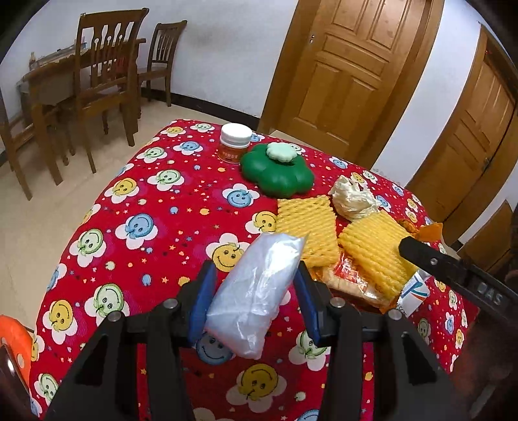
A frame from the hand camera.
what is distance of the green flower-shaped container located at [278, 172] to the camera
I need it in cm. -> Roughly 22.5 cm.
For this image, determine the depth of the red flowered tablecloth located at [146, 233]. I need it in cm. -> Roughly 15.5 cm.
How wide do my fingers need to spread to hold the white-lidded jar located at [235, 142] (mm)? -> Roughly 39 mm.
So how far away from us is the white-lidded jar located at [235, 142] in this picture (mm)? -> Roughly 233 mm.
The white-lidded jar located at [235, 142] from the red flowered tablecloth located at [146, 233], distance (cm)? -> Roughly 14.8 cm.
